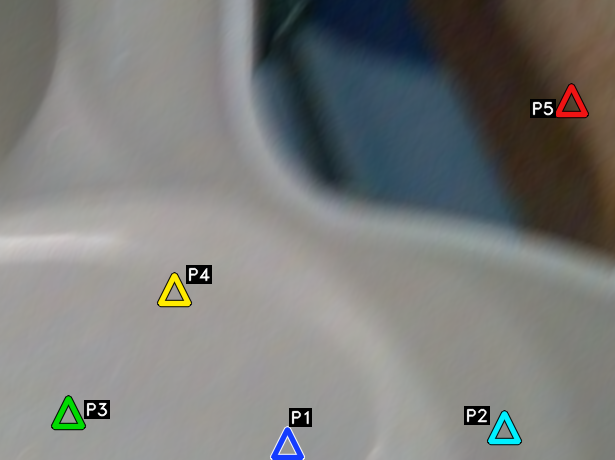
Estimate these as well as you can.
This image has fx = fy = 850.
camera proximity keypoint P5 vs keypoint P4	keypoint P4
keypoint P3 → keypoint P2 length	91 mm
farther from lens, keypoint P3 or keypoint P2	keypoint P2
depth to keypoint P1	175 mm
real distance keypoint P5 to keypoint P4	208 mm
